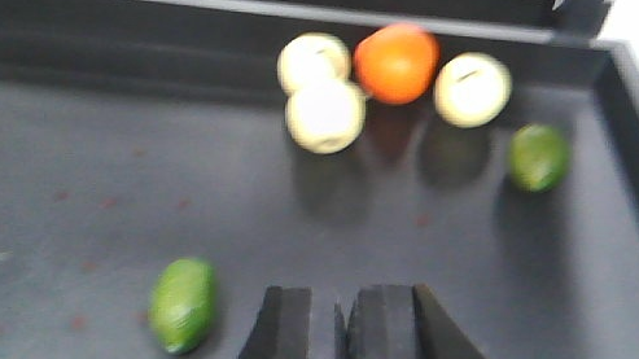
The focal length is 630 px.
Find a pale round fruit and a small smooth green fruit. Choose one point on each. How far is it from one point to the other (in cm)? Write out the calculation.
Pale round fruit: pixel (472, 88), depth ≈ 71.6 cm
Small smooth green fruit: pixel (182, 306), depth ≈ 50.7 cm
Difference in the image plane ≈ 33.7 cm
Depth difference = 71.6 - 50.7 = 20.9 cm
Total distance = √(difference in the image plane² + depth difference²) = √(33.7² + 20.9²) = 39.7 cm
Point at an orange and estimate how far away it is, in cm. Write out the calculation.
Pixel: (394, 60)
Edge pixels: (354, 64), (436, 64)
Size in the image = 436 - 354 = 82 px
Real size ≈ 9.6 cm
Distance = focal length × real size / size in the image = 630 × 9.6 / 82 = 73.8 cm
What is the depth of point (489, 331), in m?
0.564
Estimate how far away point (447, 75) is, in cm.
73.5
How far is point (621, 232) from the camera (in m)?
0.663
